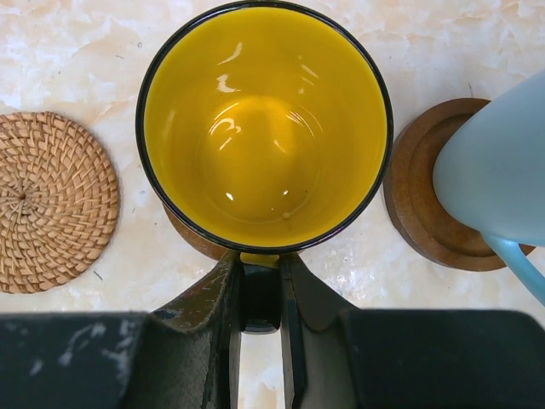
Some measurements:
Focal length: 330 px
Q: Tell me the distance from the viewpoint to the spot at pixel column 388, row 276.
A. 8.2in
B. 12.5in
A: A
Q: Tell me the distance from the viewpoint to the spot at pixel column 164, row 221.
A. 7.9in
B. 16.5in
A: A
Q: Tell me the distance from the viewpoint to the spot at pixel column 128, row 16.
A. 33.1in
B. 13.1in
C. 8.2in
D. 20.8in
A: C
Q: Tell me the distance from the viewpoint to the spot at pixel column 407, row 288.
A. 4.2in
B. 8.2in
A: B
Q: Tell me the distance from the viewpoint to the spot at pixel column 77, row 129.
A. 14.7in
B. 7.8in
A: B
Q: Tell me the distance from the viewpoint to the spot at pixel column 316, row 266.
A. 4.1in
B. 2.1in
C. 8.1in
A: C
